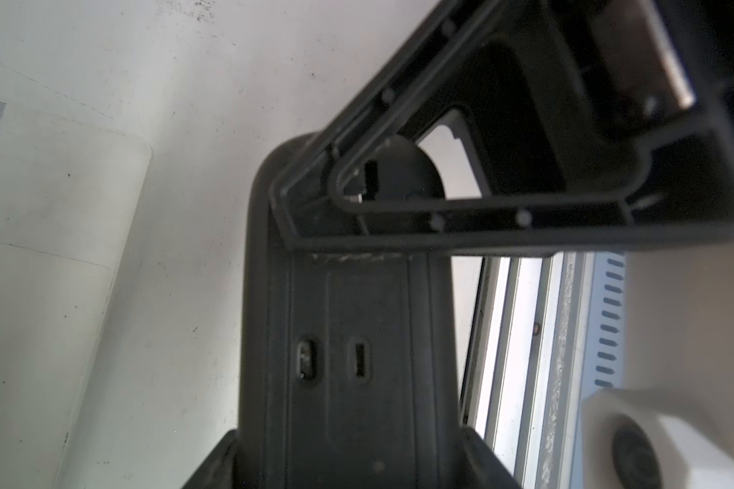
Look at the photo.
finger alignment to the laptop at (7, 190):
Left: 22.1 cm, up: 2.2 cm
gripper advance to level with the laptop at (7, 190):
14.7 cm
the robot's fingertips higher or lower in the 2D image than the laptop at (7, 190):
Lower
